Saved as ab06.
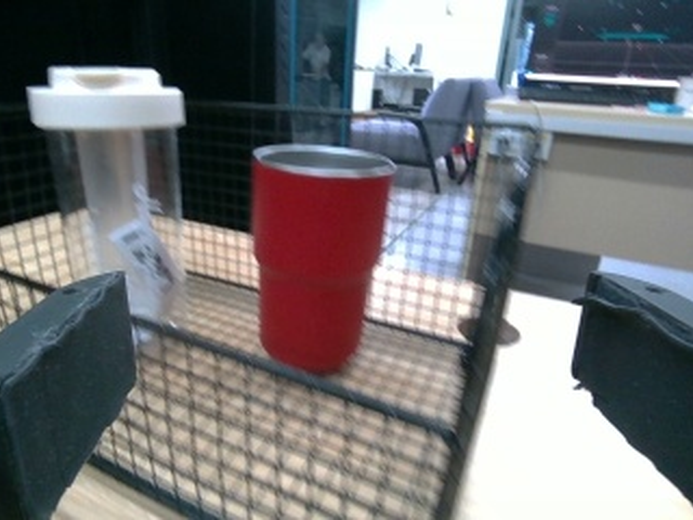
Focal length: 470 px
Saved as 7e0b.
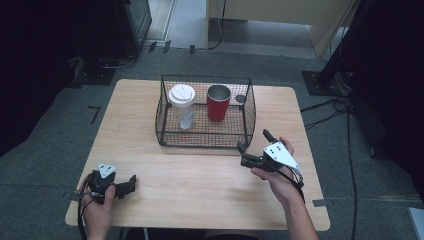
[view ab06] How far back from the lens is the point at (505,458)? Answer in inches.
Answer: about 10.4 in
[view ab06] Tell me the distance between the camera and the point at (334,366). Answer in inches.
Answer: about 12.6 in
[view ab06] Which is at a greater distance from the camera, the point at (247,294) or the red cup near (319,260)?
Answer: the point at (247,294)
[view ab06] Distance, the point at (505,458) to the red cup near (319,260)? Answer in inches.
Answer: about 5.8 in
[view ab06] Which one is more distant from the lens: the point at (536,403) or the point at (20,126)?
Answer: the point at (20,126)
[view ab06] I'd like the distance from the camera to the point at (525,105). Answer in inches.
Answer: about 58.5 in
